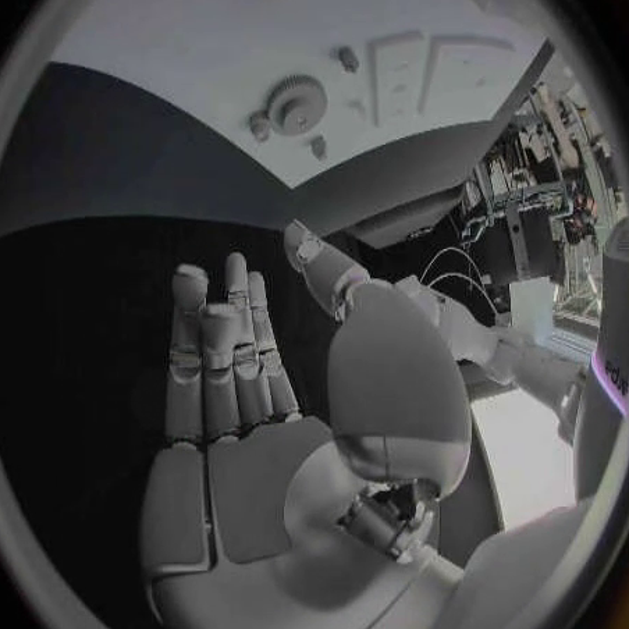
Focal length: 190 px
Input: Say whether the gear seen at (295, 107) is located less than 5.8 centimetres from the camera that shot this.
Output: No.
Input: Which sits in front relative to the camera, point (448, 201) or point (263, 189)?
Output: Point (263, 189).
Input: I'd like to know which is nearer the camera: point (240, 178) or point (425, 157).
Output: Point (240, 178).
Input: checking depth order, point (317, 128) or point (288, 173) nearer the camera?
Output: Point (317, 128).
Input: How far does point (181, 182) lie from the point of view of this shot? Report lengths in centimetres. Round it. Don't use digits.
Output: Nineteen centimetres.
